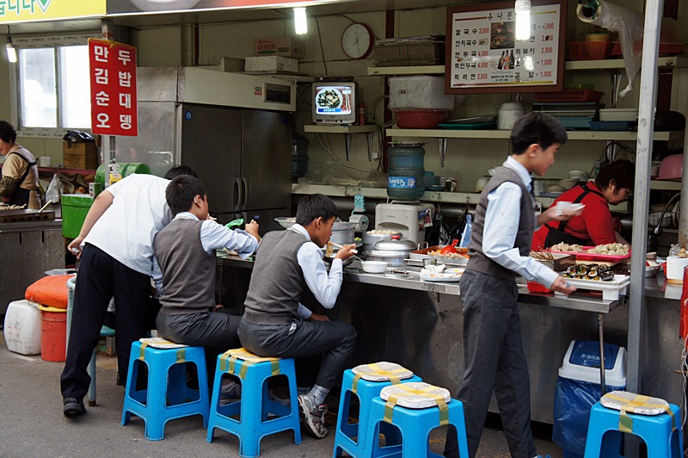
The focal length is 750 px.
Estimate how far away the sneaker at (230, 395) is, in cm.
496.5
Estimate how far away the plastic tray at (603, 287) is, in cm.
366.0
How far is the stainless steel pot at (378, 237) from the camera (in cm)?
482.8
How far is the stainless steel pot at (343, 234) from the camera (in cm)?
479.3
